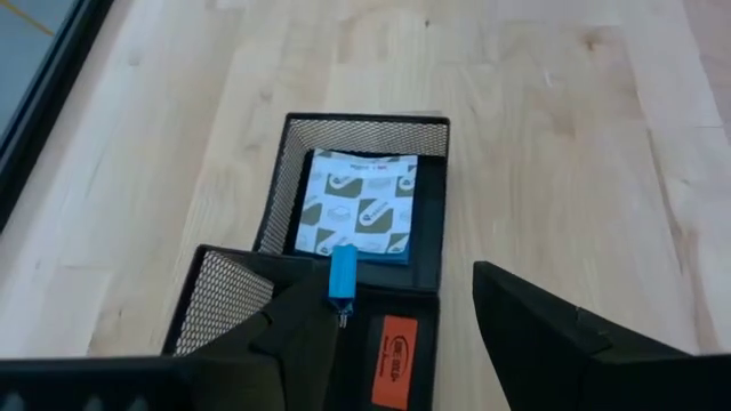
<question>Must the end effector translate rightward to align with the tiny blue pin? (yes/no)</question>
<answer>No.</answer>
